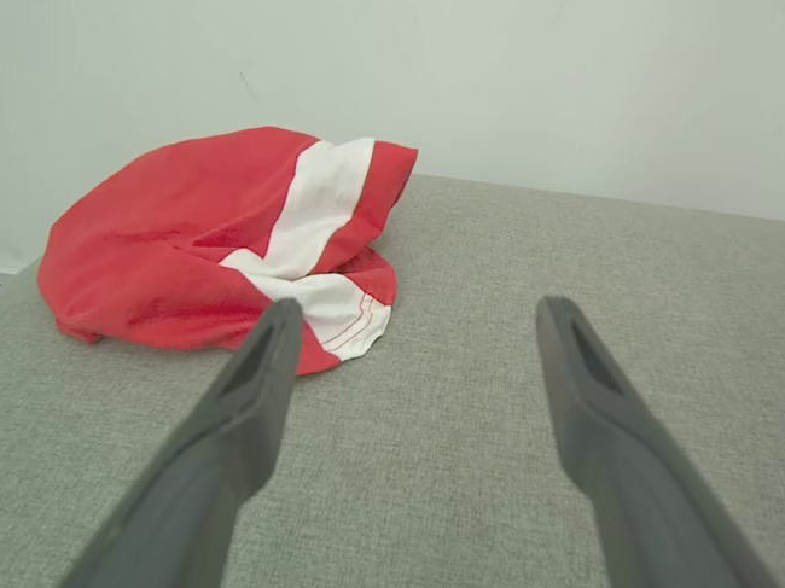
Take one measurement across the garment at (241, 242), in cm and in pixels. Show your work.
Physical size: about 18.9 cm
Edges: (63, 216), (389, 264)
Size in pixels = sqrt((389 - 63)^2 + (264 - 216)^2) = 330 px
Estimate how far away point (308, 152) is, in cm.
31.4
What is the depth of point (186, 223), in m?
0.314
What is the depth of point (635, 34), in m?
0.545
